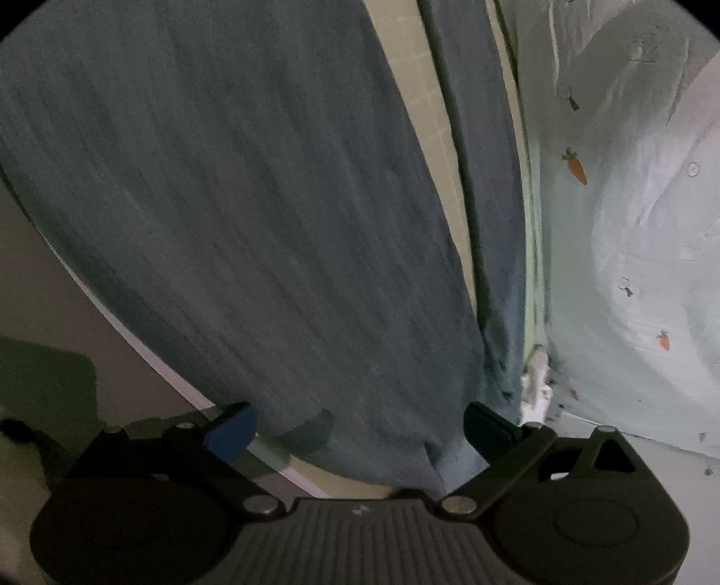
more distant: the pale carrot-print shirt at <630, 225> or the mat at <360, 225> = The pale carrot-print shirt
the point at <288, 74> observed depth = 139 millimeters
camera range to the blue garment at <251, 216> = 152 millimeters
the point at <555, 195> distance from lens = 519 millimeters
